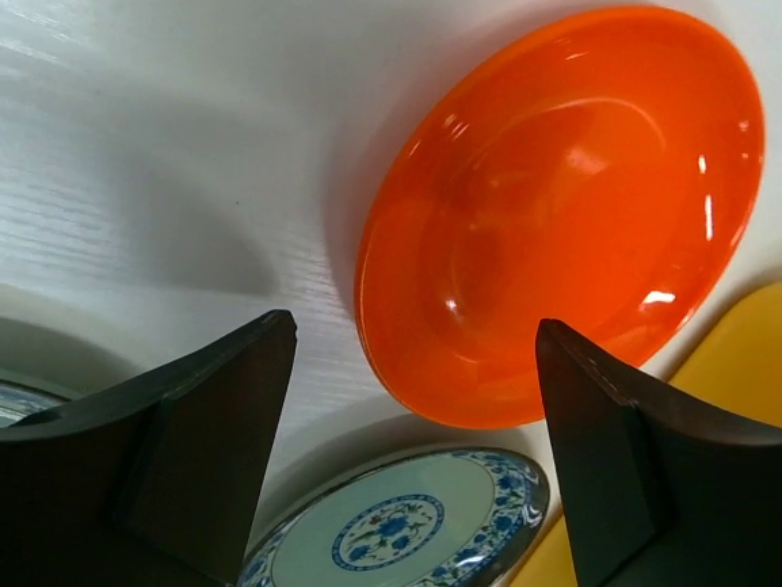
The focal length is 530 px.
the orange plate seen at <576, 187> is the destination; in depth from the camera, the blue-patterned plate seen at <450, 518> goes closer
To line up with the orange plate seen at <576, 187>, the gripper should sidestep right.
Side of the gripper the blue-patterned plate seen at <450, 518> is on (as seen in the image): right
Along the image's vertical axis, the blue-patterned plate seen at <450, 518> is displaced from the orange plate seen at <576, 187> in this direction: down.
